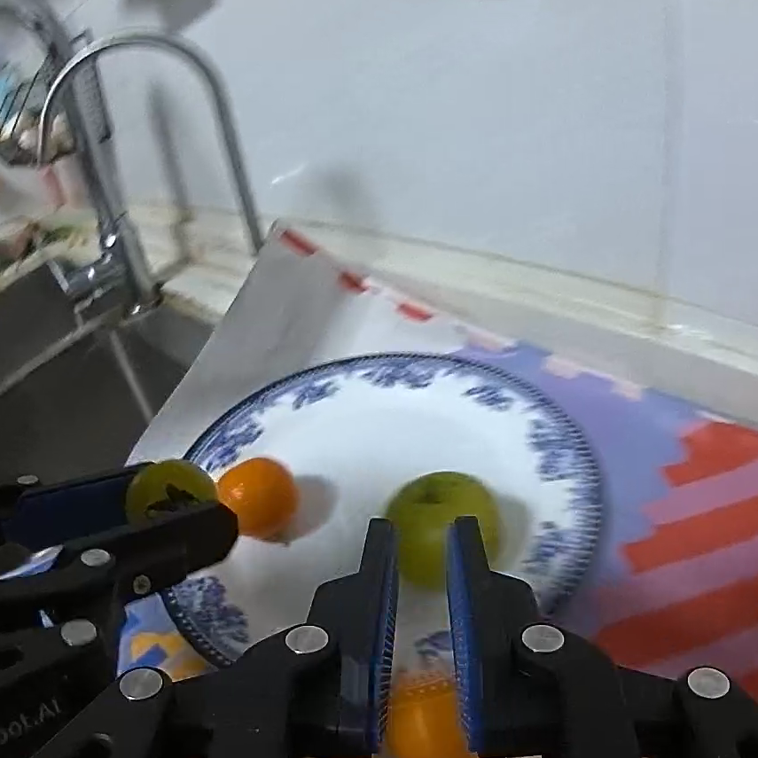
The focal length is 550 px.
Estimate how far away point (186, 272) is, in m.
0.545
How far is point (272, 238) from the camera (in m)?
0.317
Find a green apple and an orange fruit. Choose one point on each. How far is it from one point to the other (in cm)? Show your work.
Green apple: at (430, 503), depth ≈ 20.4 cm
Orange fruit: at (258, 490), depth ≈ 23.6 cm
Gap across the image ≈ 7.7 cm
Depth gap = 23.6 − 20.4 = 3.2 cm
Straight-line distance = √(gap across the image² + depth gap²) = √(7.7² + 3.2²) = 8.3 cm
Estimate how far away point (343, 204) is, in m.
0.390
